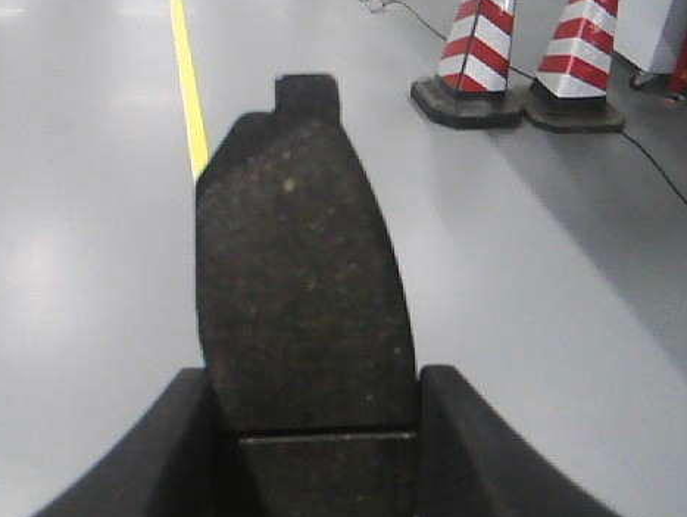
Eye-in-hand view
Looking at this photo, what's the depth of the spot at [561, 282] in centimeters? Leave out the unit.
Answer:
192
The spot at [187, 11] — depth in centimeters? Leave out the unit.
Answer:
330
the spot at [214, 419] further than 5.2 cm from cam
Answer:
Yep.
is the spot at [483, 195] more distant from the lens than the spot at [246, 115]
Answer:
Yep.
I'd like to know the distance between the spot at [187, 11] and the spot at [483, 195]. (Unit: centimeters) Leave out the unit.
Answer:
183
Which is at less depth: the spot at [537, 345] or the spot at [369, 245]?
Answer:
spot at [369, 245]
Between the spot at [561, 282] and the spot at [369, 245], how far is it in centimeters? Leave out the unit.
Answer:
188
